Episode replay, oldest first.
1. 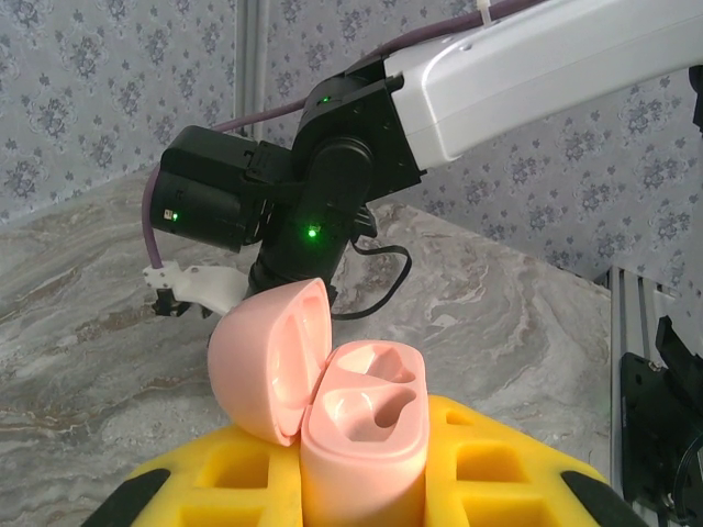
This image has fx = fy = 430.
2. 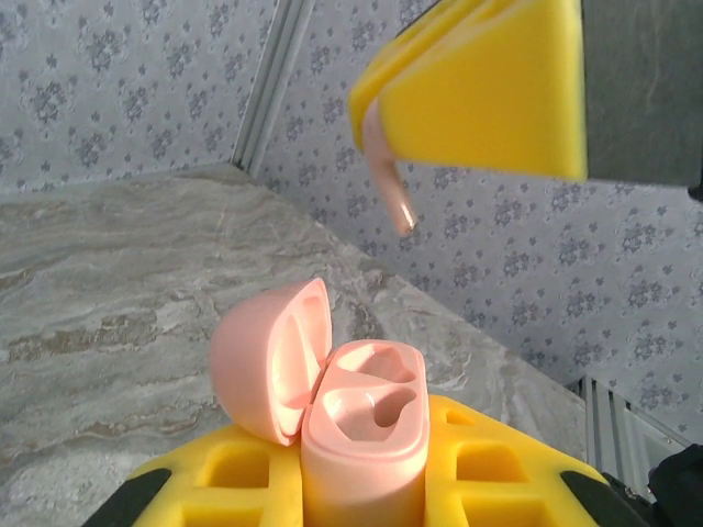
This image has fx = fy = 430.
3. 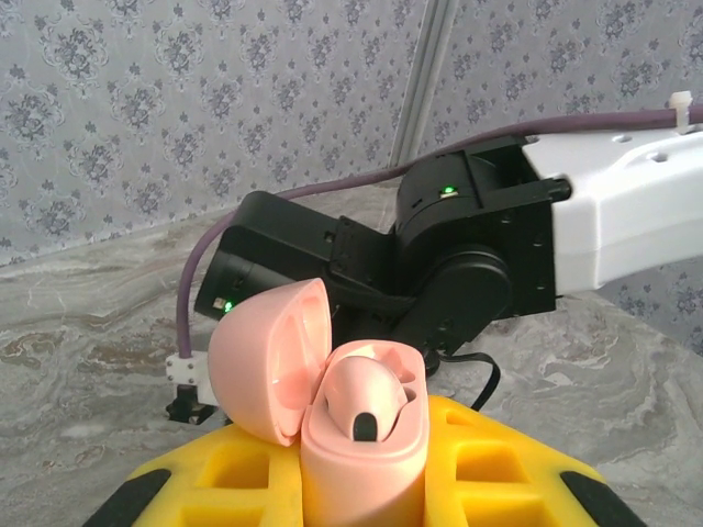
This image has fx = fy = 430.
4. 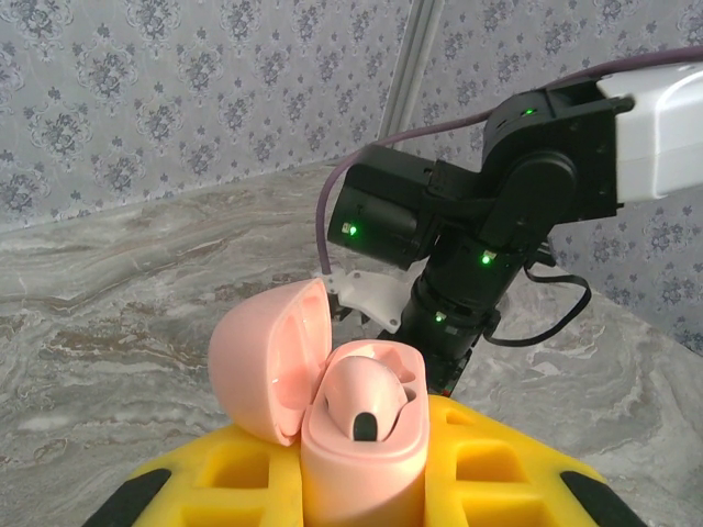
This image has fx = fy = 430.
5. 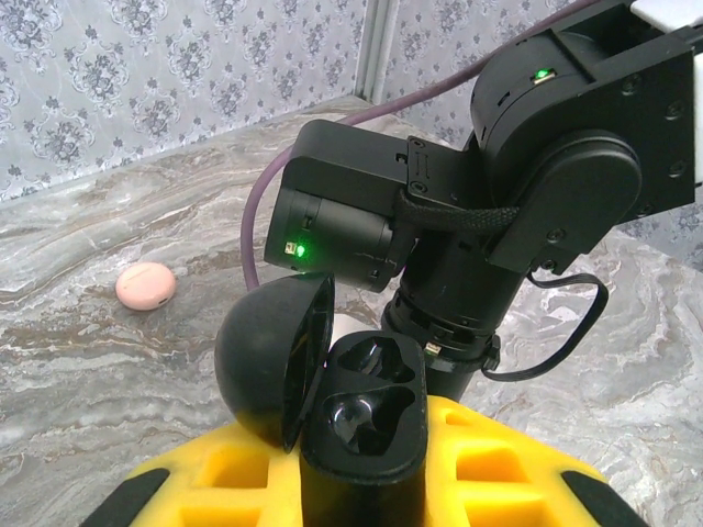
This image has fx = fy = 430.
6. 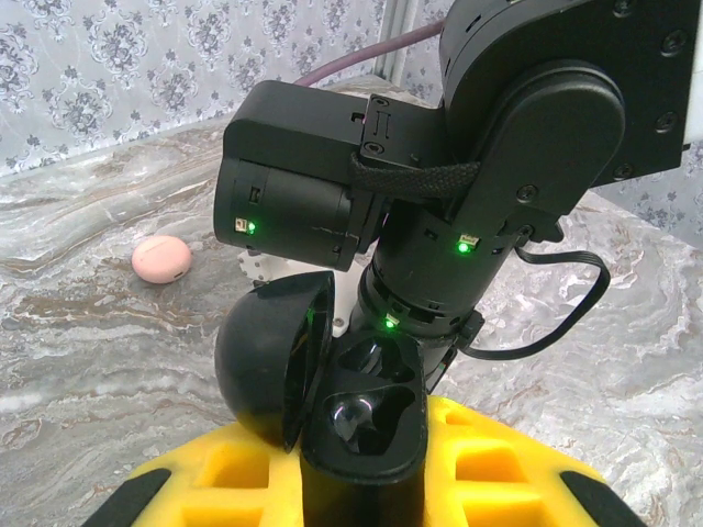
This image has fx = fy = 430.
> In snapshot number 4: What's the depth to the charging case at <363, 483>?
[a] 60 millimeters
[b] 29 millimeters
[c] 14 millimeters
a
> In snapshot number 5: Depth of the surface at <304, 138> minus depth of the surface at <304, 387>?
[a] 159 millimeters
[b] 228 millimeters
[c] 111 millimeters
c
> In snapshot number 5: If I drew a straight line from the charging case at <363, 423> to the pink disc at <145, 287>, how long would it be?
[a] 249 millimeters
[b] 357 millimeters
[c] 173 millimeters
b
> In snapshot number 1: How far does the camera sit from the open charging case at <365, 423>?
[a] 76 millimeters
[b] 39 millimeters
a
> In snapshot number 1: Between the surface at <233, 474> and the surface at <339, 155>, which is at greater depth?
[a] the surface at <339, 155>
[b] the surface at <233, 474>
a
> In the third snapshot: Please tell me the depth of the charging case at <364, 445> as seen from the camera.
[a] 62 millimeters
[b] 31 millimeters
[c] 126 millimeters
a
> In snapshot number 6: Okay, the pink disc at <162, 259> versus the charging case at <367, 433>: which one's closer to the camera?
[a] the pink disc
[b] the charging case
b
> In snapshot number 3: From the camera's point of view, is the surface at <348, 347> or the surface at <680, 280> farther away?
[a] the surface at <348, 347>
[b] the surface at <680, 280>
b
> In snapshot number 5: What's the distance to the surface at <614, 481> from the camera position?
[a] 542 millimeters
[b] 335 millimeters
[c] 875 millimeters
b
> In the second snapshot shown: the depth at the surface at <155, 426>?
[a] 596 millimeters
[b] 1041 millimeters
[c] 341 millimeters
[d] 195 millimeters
c
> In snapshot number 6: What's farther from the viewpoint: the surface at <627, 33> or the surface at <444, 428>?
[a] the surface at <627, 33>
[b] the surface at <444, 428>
a
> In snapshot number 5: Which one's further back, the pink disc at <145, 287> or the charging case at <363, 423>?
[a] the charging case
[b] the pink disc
b
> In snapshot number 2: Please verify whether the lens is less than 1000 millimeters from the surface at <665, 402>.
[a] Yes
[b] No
a
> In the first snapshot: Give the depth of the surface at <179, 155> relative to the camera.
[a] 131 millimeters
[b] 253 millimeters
b
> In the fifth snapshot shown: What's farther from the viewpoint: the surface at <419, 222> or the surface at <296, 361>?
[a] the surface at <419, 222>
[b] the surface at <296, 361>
a
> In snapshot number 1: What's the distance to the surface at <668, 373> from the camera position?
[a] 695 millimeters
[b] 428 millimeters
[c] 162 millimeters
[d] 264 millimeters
b
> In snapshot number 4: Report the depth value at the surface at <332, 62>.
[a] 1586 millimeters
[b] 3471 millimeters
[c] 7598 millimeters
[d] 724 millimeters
d
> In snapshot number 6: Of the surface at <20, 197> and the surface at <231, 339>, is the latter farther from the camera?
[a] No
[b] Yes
a
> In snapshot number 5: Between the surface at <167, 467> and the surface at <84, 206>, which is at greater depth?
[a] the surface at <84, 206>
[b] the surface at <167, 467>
a
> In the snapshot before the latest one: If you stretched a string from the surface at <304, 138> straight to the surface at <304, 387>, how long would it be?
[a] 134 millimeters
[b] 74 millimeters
a
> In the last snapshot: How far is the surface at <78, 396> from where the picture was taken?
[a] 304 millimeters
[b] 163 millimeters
a
